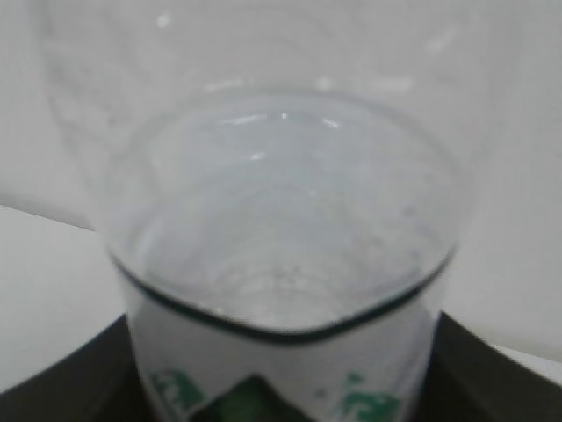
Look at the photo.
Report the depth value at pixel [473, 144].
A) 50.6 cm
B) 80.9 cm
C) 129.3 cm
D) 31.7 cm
D
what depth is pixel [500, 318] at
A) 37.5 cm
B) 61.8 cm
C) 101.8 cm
A
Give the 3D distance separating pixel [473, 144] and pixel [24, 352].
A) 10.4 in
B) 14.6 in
B
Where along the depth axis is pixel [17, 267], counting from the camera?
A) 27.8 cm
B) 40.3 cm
B
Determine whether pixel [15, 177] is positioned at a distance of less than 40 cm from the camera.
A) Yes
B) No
B
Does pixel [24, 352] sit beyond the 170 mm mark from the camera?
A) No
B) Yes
B
